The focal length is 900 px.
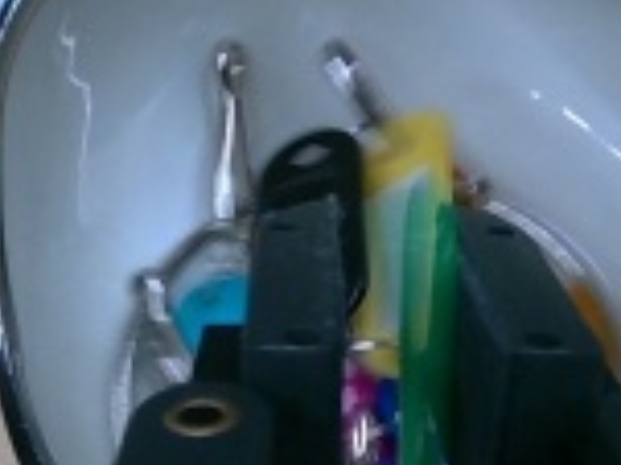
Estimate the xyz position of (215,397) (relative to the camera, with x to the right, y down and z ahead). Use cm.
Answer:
(-0.8, 1.4, 7.5)

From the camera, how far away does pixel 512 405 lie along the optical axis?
0.077m

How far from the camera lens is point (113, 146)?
0.487ft

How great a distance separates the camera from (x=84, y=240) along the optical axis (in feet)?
0.469

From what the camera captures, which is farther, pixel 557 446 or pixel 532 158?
pixel 532 158

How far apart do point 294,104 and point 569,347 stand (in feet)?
0.341

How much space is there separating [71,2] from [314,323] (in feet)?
0.243

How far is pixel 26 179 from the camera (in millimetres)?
130

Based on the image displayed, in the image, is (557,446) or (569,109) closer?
(557,446)

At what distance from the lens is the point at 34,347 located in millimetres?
127

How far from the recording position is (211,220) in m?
0.167

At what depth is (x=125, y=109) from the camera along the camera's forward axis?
0.489 ft

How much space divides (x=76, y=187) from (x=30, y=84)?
0.019 meters

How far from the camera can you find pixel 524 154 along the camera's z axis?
164 mm

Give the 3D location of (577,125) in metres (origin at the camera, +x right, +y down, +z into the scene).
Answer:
(0.047, -0.019, 0.157)

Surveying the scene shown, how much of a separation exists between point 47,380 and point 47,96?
4.1 centimetres

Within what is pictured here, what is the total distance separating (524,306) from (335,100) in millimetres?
94

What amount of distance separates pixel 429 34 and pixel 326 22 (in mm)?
19

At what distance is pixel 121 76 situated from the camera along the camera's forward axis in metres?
0.146

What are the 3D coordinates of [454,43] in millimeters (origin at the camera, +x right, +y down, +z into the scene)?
(26, -34, 164)
